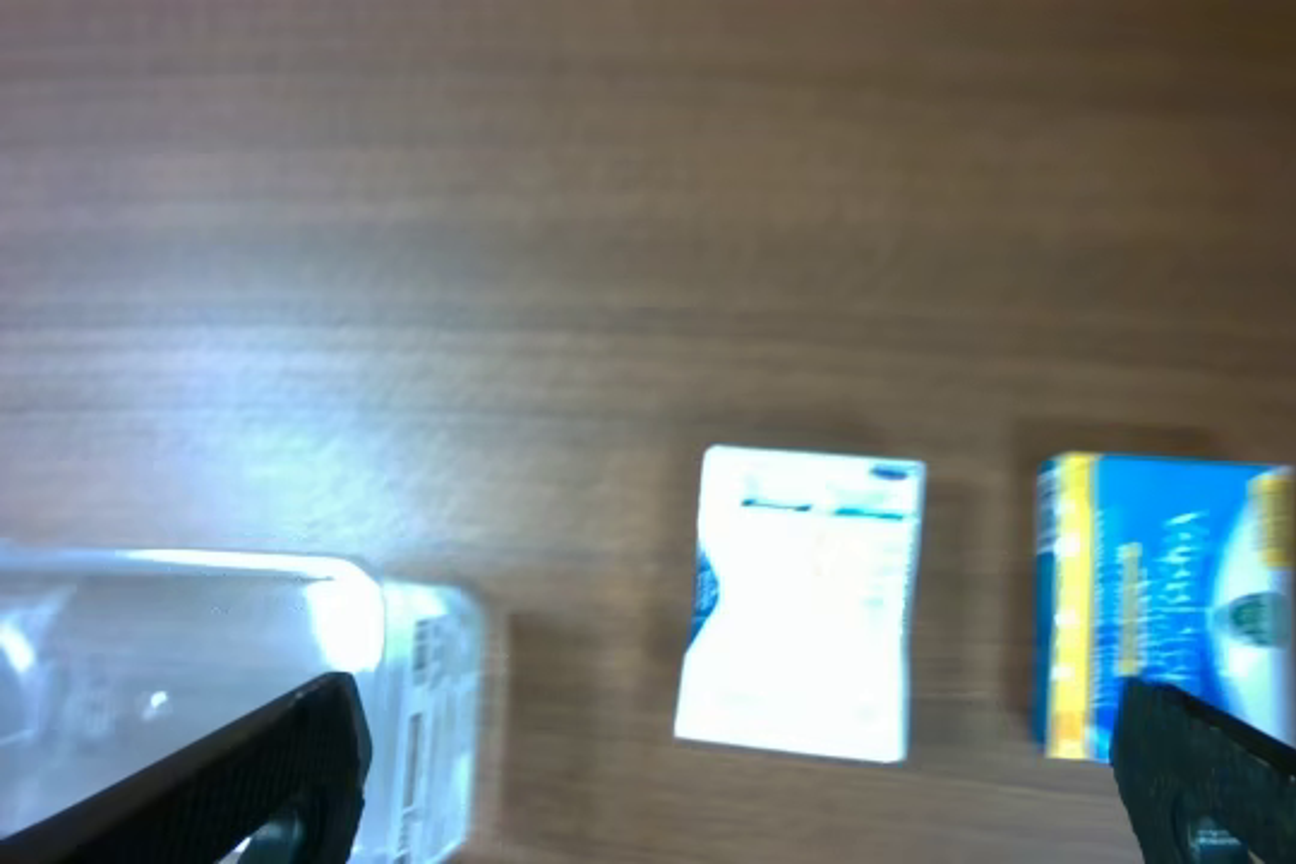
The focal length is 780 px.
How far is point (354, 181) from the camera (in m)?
0.376
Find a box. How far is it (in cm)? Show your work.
Position in the image: (1165, 529)
Edges: (1038, 607), (1292, 607)
Apparent size = 1292 - 1038 = 254 px
Real size ≈ 8.7 cm
Distance from the camera = focal length × real size / apparent size = 780 × 8.7 / 254 = 26.7 cm
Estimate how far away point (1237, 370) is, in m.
0.321
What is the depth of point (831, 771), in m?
0.306
